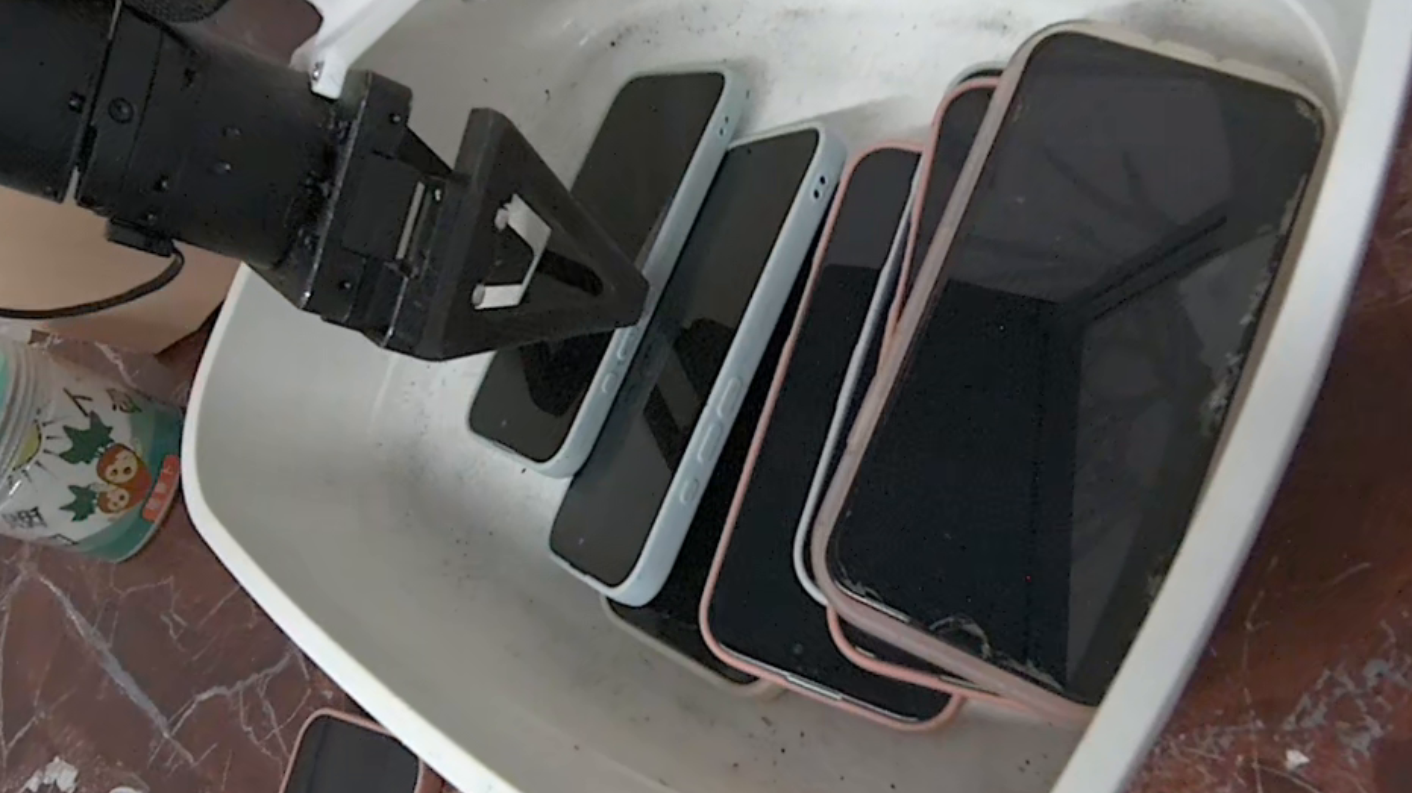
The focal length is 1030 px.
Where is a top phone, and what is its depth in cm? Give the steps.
Location: (1035, 440)
Edges: (941, 666), (1196, 54)
Size in pixels = √((1196 - 941)² + (666 - 54)²) = 663 px
Real size ≈ 15.4 cm
Distance = focal length · real size / size in pixels = 1030 · 15.4 / 663 = 23.9 cm
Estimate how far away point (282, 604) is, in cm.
30.8
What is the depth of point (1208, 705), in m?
0.24
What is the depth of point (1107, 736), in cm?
17.4
